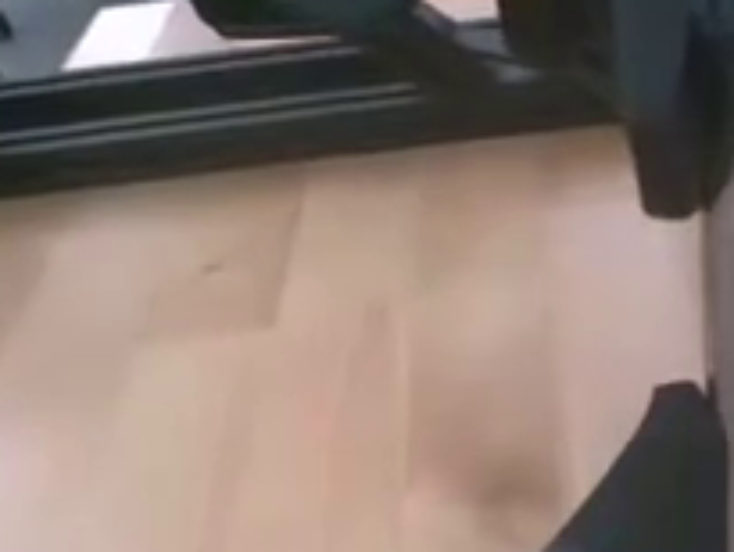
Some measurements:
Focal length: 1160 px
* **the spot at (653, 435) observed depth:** 0.092 m
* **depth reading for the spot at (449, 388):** 0.366 m
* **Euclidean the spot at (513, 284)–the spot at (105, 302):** 0.147 m
